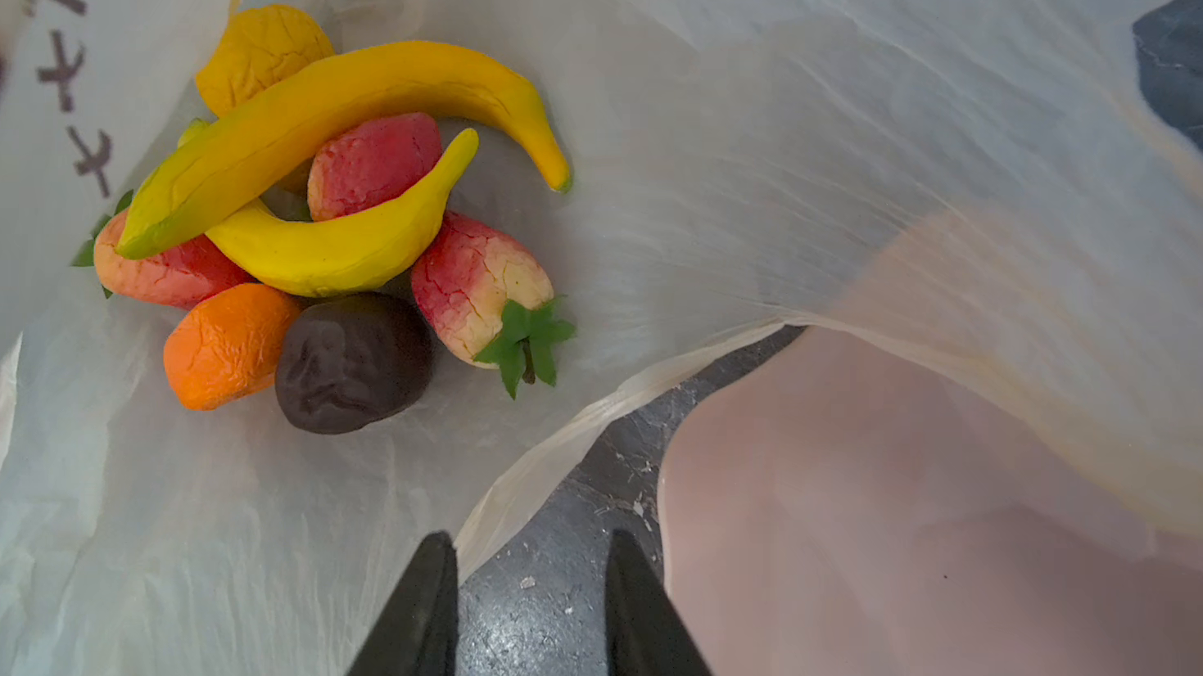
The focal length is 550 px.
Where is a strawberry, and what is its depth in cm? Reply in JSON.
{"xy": [480, 285], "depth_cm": 21.3}
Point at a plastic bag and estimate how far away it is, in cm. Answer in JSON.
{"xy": [813, 15], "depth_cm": 24.5}
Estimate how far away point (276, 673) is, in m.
0.24
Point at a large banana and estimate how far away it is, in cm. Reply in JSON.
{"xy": [387, 80], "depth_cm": 25.1}
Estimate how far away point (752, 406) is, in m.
0.22
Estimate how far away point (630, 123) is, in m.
0.26
